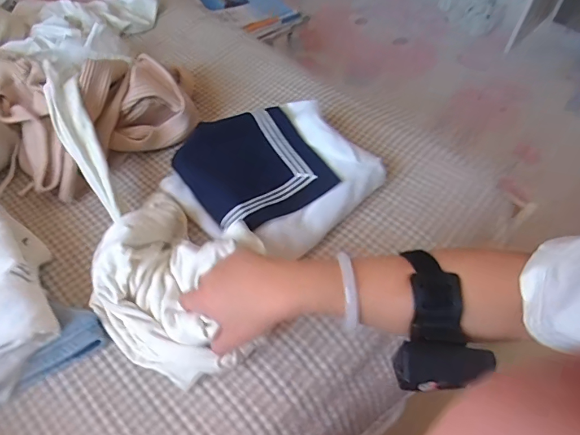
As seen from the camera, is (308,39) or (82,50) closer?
(82,50)

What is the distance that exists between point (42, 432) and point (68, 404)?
1.23 inches

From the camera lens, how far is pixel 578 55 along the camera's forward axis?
4.239 ft

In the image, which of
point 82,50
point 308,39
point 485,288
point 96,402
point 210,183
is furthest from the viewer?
point 308,39

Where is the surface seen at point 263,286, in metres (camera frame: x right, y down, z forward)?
(-0.023, 0.059, 0.359)

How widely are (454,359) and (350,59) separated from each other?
4.048 ft

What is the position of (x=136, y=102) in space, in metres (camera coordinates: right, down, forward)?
(-0.220, -0.164, 0.587)

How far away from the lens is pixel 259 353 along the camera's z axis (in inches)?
17.22

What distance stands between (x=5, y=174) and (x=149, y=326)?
365mm

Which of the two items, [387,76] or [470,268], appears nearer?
[470,268]

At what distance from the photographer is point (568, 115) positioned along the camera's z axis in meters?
1.279

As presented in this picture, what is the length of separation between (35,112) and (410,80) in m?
1.121

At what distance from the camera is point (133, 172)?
0.598 m

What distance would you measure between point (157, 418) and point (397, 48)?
1288 mm

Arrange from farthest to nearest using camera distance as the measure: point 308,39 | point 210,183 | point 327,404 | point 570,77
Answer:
point 308,39, point 570,77, point 210,183, point 327,404

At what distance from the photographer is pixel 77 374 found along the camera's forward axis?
41.8 cm

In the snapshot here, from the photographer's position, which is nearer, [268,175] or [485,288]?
[485,288]

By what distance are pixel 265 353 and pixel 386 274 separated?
16.5 cm

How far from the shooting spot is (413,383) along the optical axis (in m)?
0.320

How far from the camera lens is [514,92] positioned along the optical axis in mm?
1268

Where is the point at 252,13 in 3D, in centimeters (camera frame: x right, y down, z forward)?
(-10.7, -56.7, 116.6)

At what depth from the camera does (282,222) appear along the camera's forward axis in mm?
501

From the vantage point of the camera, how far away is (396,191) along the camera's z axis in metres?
0.573
